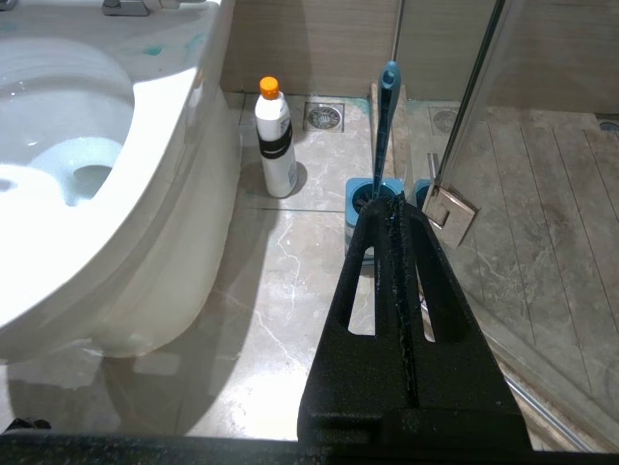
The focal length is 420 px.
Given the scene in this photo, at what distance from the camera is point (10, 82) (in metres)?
0.583

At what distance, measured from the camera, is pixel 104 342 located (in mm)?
604

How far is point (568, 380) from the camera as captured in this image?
0.579 m

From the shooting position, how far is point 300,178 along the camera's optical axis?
846mm

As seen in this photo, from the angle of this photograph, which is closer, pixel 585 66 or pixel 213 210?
pixel 585 66

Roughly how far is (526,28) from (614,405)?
20.86 inches

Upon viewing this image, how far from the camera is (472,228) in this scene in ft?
1.583

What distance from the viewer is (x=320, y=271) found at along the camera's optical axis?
0.751m

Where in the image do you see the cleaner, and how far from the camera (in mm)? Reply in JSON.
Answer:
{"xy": [276, 145], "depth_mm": 711}

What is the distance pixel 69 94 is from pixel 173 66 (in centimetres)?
21.9

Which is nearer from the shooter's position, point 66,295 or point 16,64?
point 66,295

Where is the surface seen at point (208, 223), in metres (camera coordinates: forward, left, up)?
(0.720, 0.168, 0.015)

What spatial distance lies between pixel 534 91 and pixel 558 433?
47.2cm

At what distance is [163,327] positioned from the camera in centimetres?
64.3

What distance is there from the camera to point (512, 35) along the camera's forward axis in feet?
1.000

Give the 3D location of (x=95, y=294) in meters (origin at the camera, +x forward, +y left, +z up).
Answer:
(0.405, 0.198, -0.057)

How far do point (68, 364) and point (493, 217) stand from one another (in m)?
0.677

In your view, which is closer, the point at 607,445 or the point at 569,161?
the point at 569,161
